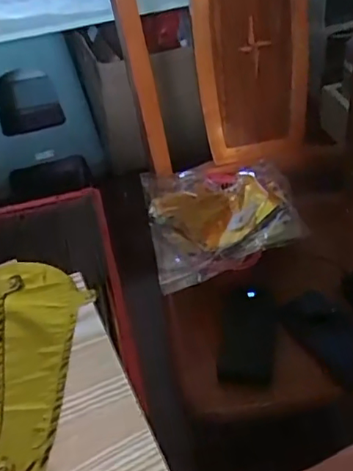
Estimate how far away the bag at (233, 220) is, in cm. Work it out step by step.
Endpoints: (153, 246), (302, 219)
Actual size ≈ 23.7 cm
Size in pixels = √((302 − 153)² + (246 − 219)²) = 151 px
Focal length ≈ 570 px
Distance = focal length × actual size / size in pixels = 570 × 23.7 / 151 = 89.5 cm
